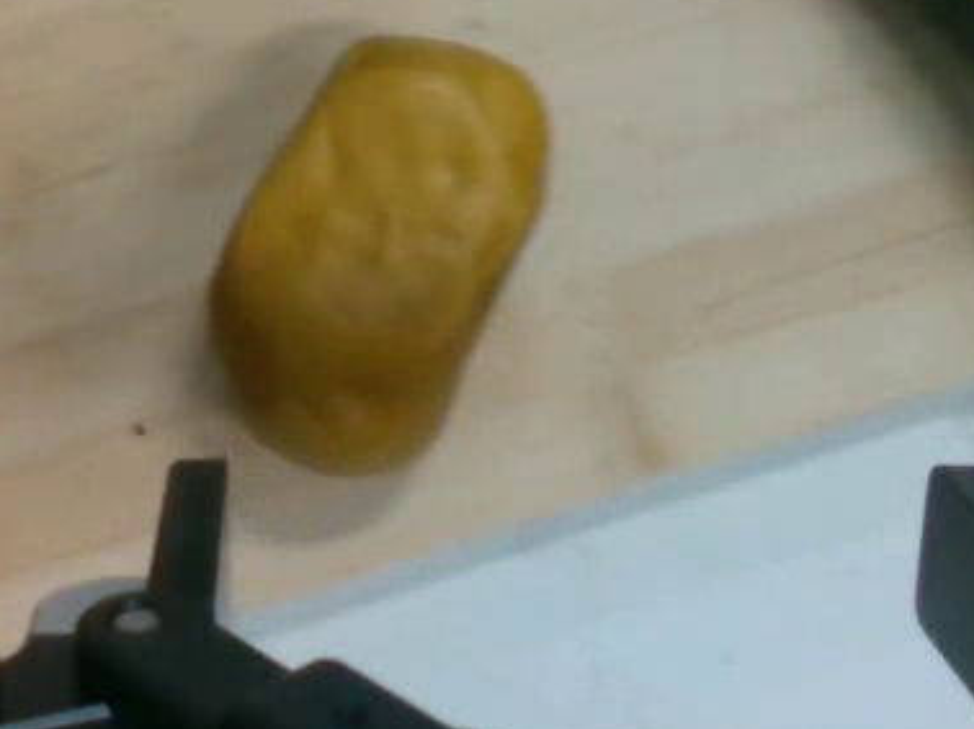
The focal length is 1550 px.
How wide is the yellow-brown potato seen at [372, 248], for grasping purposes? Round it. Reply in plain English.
The yellow-brown potato seen at [372, 248] measures 5 centimetres across.
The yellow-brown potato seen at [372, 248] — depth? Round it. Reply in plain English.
Measured from the camera, the yellow-brown potato seen at [372, 248] is 30 centimetres away.
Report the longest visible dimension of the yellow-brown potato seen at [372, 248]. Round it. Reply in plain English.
The actual length of the yellow-brown potato seen at [372, 248] is close to 9 centimetres.
